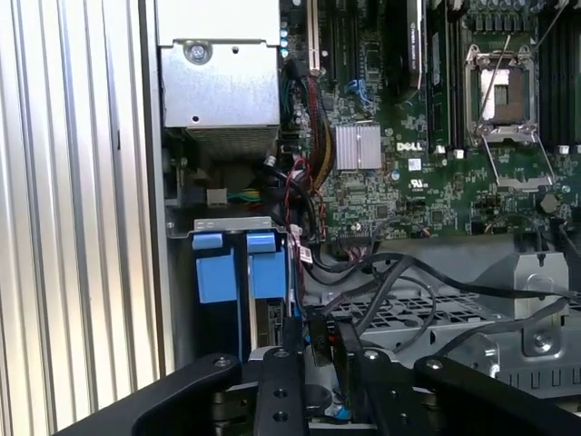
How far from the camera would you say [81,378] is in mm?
341

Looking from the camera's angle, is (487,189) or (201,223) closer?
(201,223)

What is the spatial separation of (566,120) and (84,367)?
544 mm

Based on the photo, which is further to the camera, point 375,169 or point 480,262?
point 480,262

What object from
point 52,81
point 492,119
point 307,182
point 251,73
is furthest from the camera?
point 492,119

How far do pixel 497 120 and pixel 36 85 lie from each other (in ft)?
1.466

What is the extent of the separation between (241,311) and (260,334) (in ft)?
0.076

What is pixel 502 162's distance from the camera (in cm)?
37.1

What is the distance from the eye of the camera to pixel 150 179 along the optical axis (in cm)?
18.9

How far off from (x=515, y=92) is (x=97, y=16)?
41.8cm

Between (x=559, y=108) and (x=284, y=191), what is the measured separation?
30.8 cm

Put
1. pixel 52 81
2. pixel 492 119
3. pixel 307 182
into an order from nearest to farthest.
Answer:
pixel 307 182 → pixel 52 81 → pixel 492 119

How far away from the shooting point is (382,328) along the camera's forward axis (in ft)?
0.944

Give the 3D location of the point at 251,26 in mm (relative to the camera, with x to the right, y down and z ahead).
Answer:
(-21, -107, 194)

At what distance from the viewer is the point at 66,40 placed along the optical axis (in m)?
0.330

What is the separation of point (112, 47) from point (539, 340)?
0.460 m

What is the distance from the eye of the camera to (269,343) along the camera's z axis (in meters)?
0.216

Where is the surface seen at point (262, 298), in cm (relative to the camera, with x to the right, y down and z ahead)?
(-1.6, 4.5, 21.4)

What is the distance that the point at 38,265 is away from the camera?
0.332 m

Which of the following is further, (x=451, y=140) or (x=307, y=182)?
(x=451, y=140)

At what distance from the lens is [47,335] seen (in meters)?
0.336

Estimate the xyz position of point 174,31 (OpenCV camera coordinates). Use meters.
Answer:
(-0.061, -0.101, 0.188)

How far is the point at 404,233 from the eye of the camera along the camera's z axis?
0.363 meters
